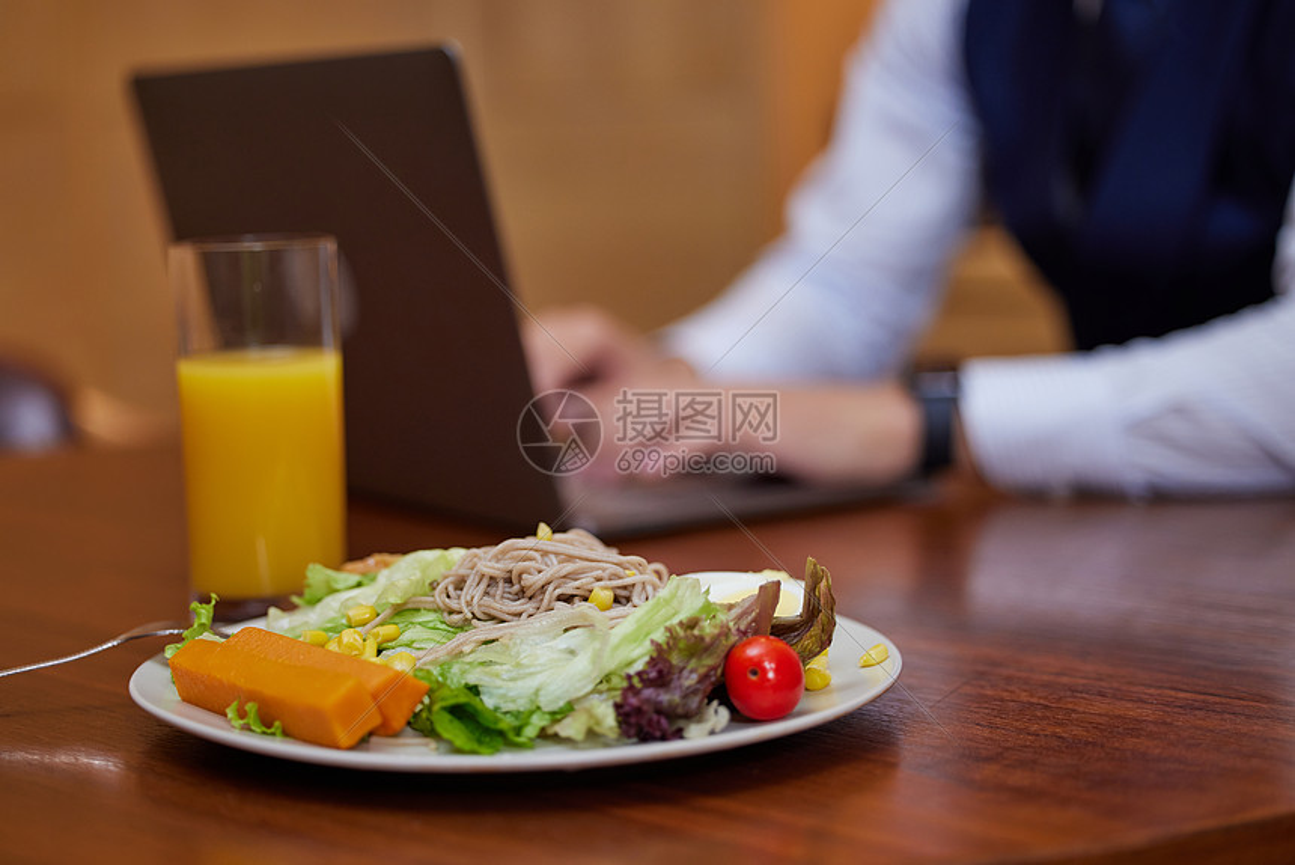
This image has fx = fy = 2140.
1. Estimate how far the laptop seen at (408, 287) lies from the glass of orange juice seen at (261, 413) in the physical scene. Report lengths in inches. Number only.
5.6
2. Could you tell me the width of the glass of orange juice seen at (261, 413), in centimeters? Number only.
6.4
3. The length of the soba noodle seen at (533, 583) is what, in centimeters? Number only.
10.2
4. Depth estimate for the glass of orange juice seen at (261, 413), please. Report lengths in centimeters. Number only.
87.0
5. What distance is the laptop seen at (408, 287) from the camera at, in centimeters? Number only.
99.1
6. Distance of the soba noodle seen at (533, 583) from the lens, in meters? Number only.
0.704
